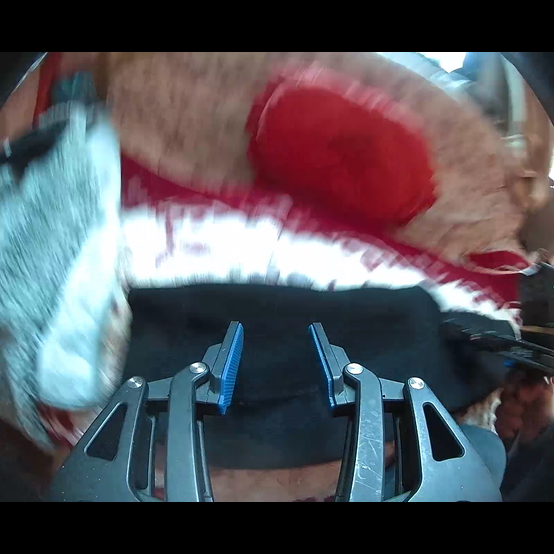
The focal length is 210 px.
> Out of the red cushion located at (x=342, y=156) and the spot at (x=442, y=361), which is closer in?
the spot at (x=442, y=361)
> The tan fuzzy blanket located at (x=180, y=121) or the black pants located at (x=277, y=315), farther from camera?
the tan fuzzy blanket
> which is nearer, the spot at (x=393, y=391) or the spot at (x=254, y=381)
the spot at (x=393, y=391)
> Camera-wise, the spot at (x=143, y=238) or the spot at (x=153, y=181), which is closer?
the spot at (x=143, y=238)
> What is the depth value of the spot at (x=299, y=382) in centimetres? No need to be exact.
about 13 cm
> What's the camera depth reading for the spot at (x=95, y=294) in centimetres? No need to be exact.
about 15 cm
